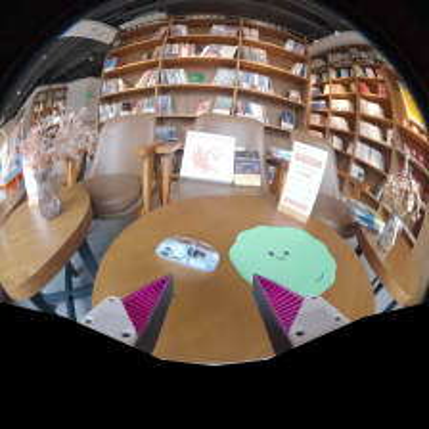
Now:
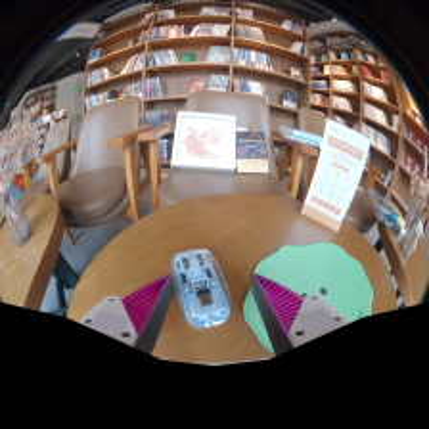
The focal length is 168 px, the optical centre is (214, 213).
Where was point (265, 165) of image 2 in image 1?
[257, 180]
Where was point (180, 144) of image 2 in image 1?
[188, 159]
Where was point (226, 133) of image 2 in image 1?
[227, 151]
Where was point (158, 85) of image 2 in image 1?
[168, 102]
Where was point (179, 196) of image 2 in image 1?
[186, 199]
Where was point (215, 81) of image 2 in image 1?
[220, 102]
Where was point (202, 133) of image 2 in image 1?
[206, 150]
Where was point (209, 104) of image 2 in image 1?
[214, 126]
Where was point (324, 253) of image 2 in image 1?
[291, 234]
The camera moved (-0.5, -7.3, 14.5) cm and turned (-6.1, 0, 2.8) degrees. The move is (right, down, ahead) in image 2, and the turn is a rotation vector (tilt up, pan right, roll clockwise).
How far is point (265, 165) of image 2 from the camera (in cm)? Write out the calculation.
Match in image 1: (257, 180)
Lens distortion: small
Corrected for the turn = (257, 180) rotated by (6.1, 0, -2.8) degrees = (256, 159)
Shift in x = 256 − 265 = -9 px, too small to triangulate
Depth ≈ 75.6 cm
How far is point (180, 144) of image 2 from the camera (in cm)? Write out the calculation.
Match in image 1: (188, 159)
Lens distortion: too large to triangulate
Depth ≈ 73.4 cm
